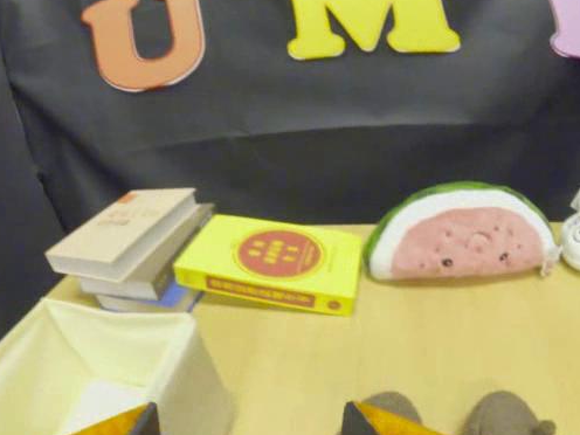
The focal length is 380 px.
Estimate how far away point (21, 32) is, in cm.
78.6
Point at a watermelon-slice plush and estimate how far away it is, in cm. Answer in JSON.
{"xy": [460, 236], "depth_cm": 48.8}
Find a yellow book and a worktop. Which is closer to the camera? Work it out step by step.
Yellow book: pixel (273, 264), depth ≈ 54.9 cm
Worktop: pixel (494, 339), depth ≈ 39.7 cm
Compare the depths: 39.7 < 54.9
Closer to the camera: worktop
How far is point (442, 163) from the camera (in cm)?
73.9
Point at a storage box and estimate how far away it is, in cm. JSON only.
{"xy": [61, 365], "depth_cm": 34.6}
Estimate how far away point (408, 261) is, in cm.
52.9
